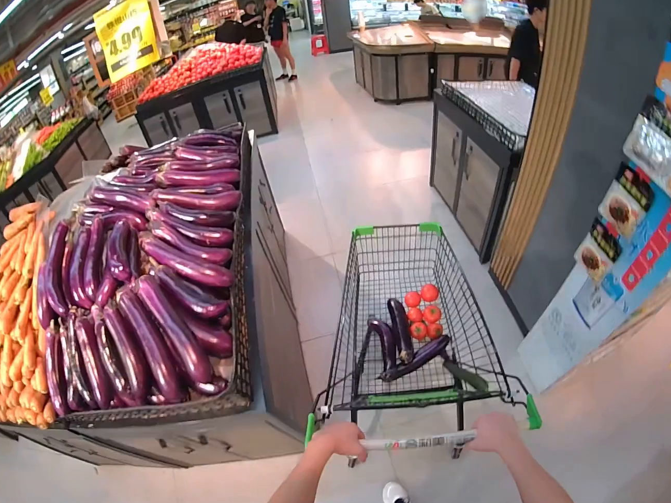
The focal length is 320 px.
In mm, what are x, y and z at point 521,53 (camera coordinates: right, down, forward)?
(1339, -1510, 1737)

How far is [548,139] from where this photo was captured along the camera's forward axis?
99.2 cm

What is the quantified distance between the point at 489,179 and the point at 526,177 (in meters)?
0.32

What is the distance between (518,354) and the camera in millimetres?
1494

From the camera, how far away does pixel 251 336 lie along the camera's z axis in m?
0.87

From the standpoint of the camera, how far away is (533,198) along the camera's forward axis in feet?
3.98

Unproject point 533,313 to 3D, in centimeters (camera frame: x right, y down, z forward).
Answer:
(100.1, 30.8, 137.0)

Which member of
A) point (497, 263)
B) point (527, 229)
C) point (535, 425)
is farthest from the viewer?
point (497, 263)

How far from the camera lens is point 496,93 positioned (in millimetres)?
1772

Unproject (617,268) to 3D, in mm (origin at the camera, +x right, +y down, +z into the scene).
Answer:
(883, 41, 710)

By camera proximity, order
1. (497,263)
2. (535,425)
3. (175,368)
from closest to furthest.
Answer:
(535,425), (175,368), (497,263)

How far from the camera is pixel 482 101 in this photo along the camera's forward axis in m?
1.65

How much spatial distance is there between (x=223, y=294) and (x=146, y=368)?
0.30 m

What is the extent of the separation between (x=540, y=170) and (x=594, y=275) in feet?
1.70

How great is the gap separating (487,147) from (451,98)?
44.5 cm

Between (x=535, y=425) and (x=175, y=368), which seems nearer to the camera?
(x=535, y=425)

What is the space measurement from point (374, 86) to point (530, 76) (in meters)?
1.94

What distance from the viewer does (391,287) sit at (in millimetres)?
1304

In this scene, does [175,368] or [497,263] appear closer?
[175,368]

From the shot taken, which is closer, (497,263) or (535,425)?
(535,425)

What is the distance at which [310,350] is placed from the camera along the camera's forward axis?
168.7 cm

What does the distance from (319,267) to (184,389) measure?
142.7cm

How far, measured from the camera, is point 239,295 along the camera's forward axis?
913 millimetres
